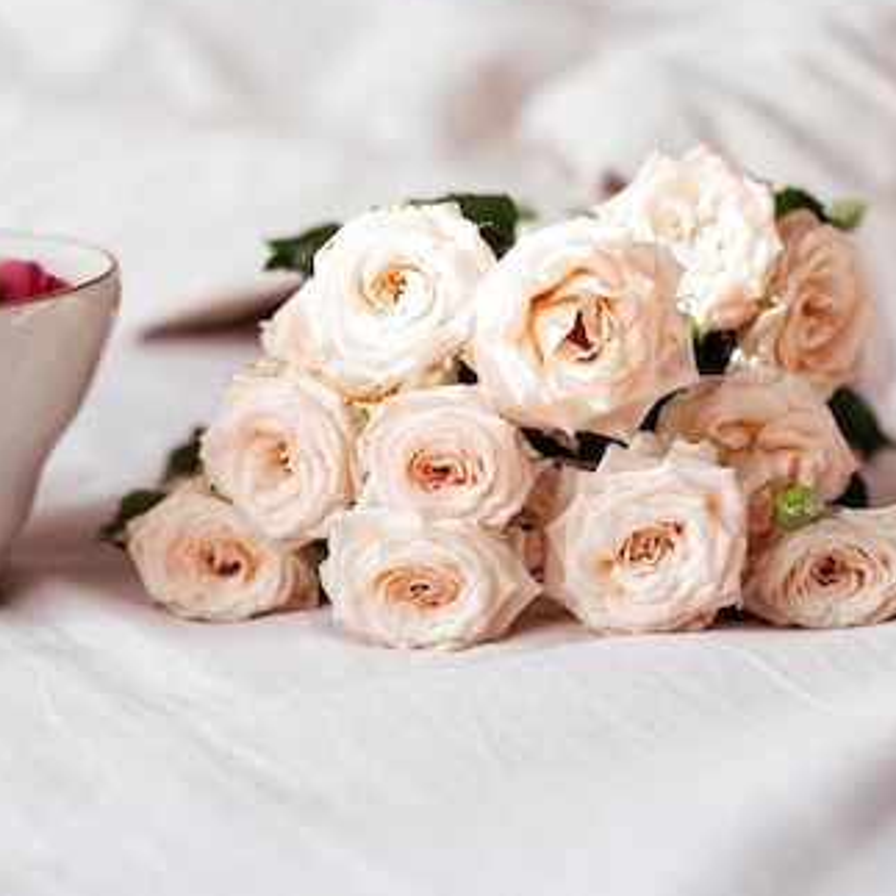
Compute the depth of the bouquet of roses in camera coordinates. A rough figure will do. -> Approx. 61 cm.
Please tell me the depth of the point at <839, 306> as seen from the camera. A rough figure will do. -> Approx. 65 cm.
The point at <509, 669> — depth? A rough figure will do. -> Approx. 59 cm.
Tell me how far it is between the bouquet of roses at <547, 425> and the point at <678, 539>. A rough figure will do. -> Approx. 3 cm.
